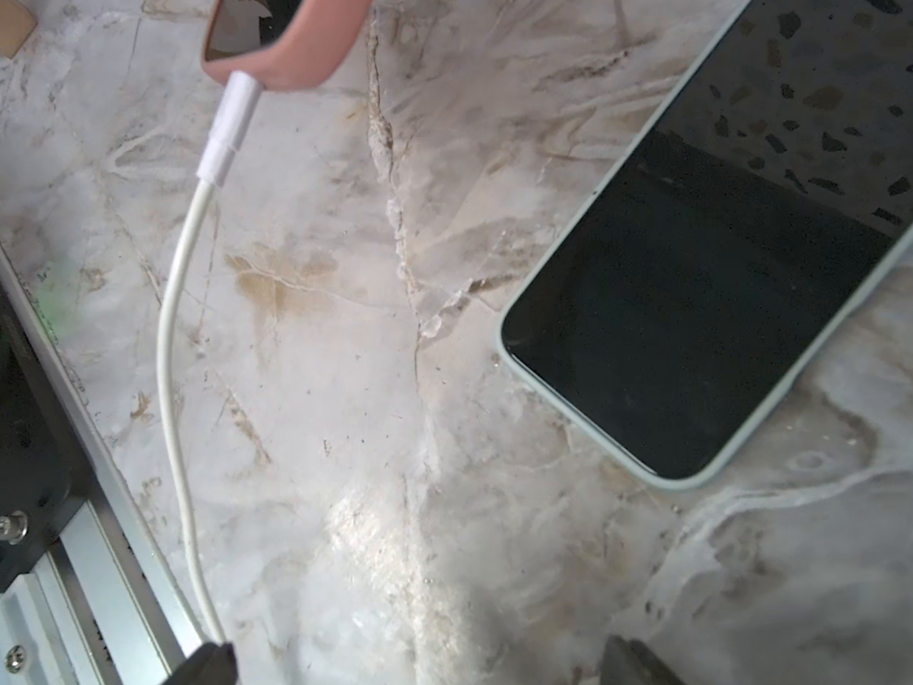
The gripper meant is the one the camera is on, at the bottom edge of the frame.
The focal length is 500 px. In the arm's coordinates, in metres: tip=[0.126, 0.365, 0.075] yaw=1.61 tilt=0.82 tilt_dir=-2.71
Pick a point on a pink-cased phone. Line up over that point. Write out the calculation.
Pink-cased phone: at (304, 57)
Spot straight below the gripper: (502, 622)
Error right in the image ≈ -0.008 m
Error up in the image ≈ 0.100 m
Image right, in the arm's axes = (cos(yaw), sin(yaw)) = (cos(1.61), sin(1.61)) = (-0.039, 0.999)
Image up, in the arm's axes = (-sin(yaw), cos(yaw)) = (-0.999, -0.039)
Move = error right * image right + error up * image up = -0.008 * (-0.039, 0.999) + 0.100 * (-0.999, -0.039) = (-0.100, -0.012) m
Target = tip + move = (0.126, 0.365) + (-0.100, -0.012) = (0.026, 0.353) m
Length of the move = sqrt((-0.100)^2 + (-0.012)^2) = 0.101 m
Lined up already (within 0.02 m)? 0.101 >= 0.02, so no
